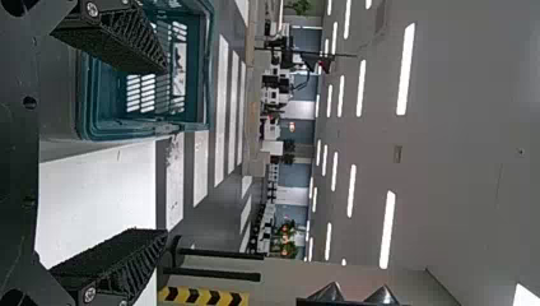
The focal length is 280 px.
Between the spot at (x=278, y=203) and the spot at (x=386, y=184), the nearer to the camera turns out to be the spot at (x=386, y=184).
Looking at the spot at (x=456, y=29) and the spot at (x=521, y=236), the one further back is the spot at (x=456, y=29).
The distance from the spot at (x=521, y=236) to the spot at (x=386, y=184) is 2.52 metres.
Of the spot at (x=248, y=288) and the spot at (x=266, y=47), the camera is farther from the spot at (x=266, y=47).
